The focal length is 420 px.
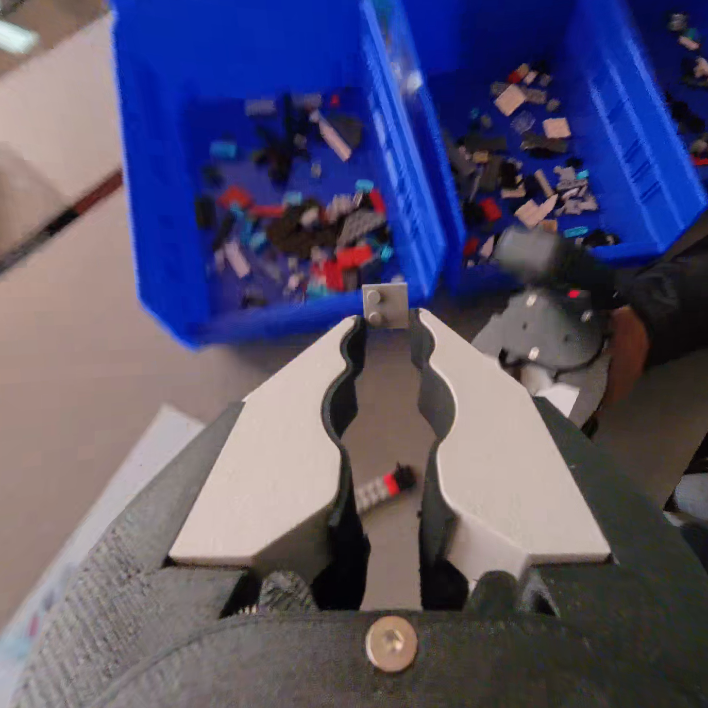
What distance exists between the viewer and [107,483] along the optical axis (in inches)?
13.68

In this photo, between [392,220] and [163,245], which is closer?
[163,245]

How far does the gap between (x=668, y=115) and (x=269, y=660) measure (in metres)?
0.47

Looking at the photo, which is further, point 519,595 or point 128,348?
point 128,348

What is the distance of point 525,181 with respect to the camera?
1.390ft

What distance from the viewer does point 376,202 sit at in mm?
414

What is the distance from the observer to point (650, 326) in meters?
0.30

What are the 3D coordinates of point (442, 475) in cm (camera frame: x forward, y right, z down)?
(7.5, 1.7, 2.2)

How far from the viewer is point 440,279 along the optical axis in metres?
0.40

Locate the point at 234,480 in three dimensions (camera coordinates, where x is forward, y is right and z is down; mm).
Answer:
(78, -21, 23)

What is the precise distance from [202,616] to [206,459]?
3.0 cm

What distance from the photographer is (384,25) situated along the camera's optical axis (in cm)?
49.2

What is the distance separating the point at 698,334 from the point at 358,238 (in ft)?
1.01

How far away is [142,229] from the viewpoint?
30.7 centimetres

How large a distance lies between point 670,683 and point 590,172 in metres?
0.50

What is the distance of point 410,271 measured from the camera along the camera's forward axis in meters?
0.37

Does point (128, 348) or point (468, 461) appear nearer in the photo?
point (468, 461)
